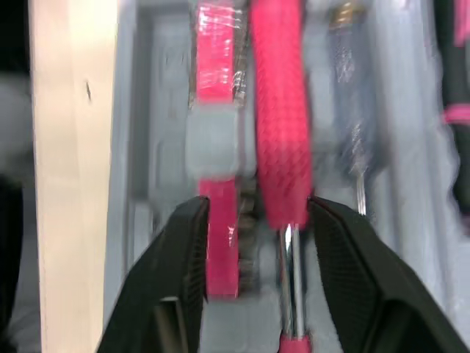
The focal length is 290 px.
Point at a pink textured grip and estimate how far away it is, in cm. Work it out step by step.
Location: (284, 158)
Endpoints: (258, 114), (307, 112)
Size in the image = sqrt((307 - 258)**2 + (114 - 112)**2) = 49 px
True size ~ 2.0 cm
Depth = focal length * true size / size in the image = 290 * 2.0 / 49 = 11.8 cm
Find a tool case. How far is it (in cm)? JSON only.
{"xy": [415, 218], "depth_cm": 10.4}
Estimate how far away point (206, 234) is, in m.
0.088
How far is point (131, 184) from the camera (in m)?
0.121
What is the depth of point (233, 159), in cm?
11.7
